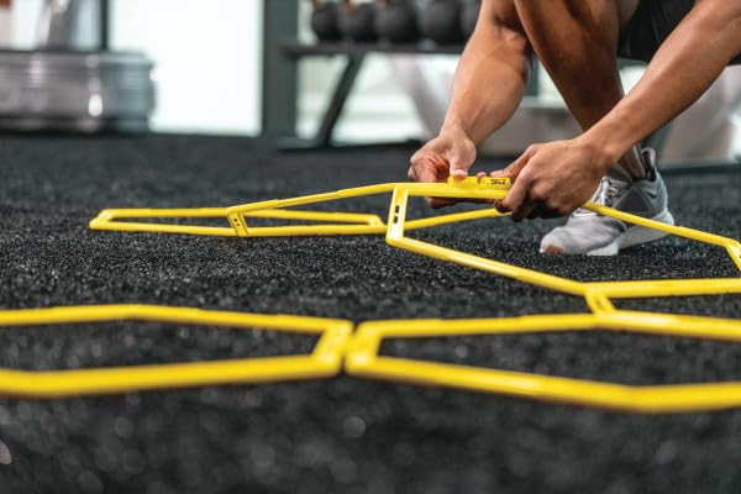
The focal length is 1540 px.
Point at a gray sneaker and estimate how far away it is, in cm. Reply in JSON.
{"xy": [610, 227], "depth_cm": 227.8}
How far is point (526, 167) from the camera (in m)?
1.910
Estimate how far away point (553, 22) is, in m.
2.199
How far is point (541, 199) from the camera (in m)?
1.920
